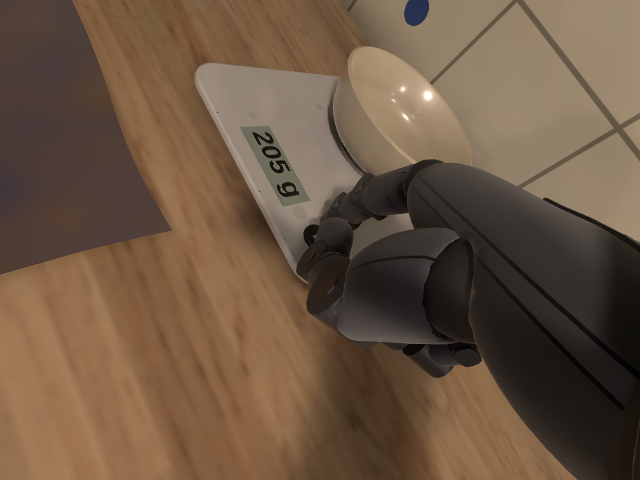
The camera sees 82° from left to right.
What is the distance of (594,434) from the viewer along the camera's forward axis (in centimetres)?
5.3

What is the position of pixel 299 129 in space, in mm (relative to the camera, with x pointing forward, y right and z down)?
(268, -15, -80)

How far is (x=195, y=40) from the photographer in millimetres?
277

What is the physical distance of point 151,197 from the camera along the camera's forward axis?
7.72 inches

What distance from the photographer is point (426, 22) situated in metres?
0.41

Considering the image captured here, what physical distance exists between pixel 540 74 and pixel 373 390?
324 mm

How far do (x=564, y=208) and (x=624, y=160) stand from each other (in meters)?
0.31

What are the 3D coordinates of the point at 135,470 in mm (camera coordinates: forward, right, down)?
(142, -71, 88)

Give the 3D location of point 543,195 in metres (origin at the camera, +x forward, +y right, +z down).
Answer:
(0.366, 0.222, -0.044)

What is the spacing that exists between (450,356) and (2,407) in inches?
6.25

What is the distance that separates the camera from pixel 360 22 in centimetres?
46.0

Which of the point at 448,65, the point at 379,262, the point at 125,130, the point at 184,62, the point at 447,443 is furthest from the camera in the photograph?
the point at 448,65

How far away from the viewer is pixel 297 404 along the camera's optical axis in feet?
0.62

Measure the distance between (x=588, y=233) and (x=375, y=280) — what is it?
0.05 m

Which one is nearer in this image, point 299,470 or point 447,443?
point 299,470

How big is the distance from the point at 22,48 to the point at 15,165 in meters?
0.07

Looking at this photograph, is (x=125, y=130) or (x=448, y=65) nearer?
(x=125, y=130)

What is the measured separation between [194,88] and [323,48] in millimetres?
186

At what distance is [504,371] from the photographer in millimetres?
66

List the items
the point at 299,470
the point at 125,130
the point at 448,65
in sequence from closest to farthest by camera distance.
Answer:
the point at 299,470 < the point at 125,130 < the point at 448,65

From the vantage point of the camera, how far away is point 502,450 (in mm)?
259

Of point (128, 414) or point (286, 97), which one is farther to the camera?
point (286, 97)

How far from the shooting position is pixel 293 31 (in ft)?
1.20
